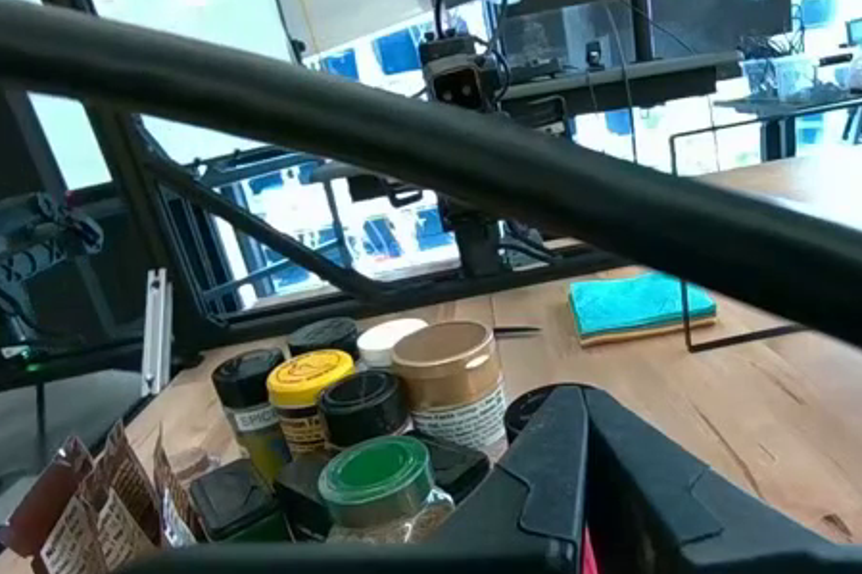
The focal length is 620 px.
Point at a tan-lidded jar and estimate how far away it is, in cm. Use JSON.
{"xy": [446, 363], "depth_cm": 33.6}
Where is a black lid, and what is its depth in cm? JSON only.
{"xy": [240, 373], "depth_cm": 37.6}
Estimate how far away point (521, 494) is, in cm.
6.7
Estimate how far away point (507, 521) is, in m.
0.062
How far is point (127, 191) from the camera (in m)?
0.688
